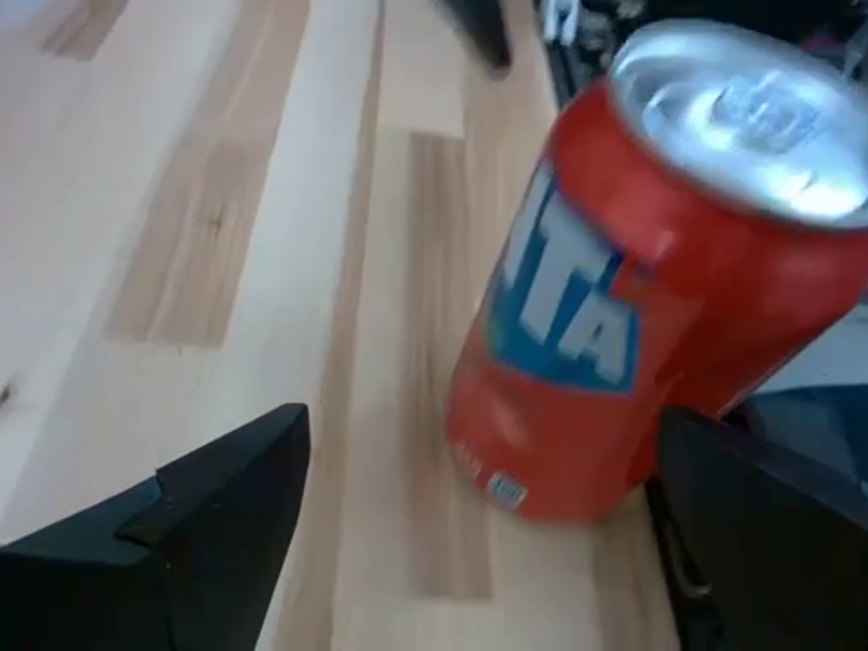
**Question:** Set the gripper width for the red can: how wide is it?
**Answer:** 5.9 cm

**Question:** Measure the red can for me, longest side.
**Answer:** 12.8 cm

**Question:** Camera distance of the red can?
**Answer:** 9.5 cm

